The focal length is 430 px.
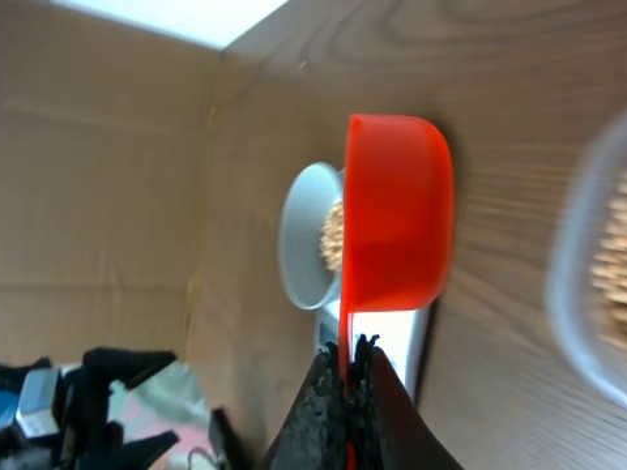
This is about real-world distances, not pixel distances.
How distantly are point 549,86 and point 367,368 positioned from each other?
0.251m

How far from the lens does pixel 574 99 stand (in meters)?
0.240

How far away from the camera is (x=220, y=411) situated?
820mm

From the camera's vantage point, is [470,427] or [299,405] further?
[470,427]

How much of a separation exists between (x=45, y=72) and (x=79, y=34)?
106 millimetres

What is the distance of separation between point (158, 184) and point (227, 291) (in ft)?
1.219

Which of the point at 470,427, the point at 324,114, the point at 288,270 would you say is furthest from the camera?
the point at 324,114

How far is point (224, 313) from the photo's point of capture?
85.6cm

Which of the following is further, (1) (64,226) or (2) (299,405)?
(1) (64,226)

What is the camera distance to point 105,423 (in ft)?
1.405

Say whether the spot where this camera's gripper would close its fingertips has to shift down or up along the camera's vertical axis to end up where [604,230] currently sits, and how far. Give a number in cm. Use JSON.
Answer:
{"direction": "up", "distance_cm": 3.6}

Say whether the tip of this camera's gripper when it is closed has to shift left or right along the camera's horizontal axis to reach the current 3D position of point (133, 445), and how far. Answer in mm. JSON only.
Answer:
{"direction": "left", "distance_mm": 167}

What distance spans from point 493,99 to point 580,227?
15.9 cm

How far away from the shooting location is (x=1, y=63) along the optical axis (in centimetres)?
87.2

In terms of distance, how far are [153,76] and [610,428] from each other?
1044 mm

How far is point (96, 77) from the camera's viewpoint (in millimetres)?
941

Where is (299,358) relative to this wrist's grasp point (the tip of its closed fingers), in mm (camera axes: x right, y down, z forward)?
(-22, 123, 449)

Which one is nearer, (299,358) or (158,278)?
(299,358)

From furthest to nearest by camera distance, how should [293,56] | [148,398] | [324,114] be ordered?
1. [148,398]
2. [293,56]
3. [324,114]

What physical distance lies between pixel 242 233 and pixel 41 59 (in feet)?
1.871

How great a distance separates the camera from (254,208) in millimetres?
735

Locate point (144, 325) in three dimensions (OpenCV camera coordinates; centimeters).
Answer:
(-42.8, 23.1, 110.2)

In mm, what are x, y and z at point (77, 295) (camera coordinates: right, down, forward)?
(-551, 142, 1023)

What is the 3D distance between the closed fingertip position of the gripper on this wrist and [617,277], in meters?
0.135

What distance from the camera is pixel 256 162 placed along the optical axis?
73.7cm

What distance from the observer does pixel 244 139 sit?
2.647 feet

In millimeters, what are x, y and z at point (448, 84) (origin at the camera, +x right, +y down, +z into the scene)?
(109, -121, 333)
